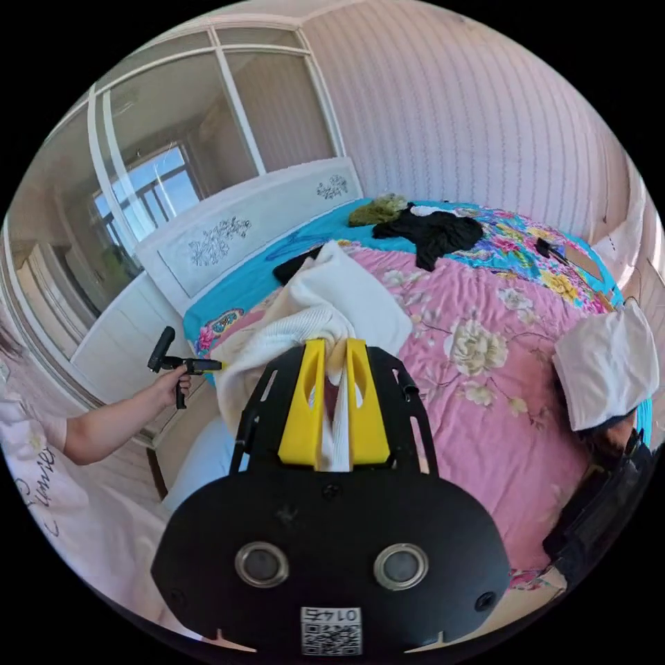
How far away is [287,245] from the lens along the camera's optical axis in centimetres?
113.9

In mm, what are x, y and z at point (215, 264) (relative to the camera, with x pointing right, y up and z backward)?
(-687, 439, -955)

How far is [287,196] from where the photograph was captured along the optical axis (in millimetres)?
1105

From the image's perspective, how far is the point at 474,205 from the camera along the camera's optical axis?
1.021 meters

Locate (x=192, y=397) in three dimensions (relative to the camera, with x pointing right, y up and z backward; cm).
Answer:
(-109.8, -43.2, -123.0)

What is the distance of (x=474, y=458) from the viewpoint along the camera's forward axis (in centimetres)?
25.3

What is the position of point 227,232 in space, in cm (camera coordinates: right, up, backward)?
(-62.6, 63.4, -93.6)

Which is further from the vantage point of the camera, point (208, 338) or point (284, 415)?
point (208, 338)

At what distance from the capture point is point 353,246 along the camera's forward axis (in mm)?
865

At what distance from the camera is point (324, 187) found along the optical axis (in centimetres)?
126.5

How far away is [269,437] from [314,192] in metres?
1.648

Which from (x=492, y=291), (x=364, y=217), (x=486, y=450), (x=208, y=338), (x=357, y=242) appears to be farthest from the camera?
(x=364, y=217)

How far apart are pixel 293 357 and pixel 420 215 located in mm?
1231

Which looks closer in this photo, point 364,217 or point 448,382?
point 448,382

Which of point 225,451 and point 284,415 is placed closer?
point 284,415

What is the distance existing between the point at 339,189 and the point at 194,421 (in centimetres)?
216.6

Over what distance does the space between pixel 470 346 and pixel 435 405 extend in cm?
18.4

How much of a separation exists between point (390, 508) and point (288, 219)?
147.4 centimetres

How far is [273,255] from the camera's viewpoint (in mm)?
1090

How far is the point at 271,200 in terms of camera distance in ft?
3.428

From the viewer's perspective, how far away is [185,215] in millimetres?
737

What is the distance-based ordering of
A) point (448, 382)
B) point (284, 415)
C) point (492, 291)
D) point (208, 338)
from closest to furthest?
point (284, 415) < point (448, 382) < point (492, 291) < point (208, 338)

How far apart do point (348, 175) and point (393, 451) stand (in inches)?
78.67
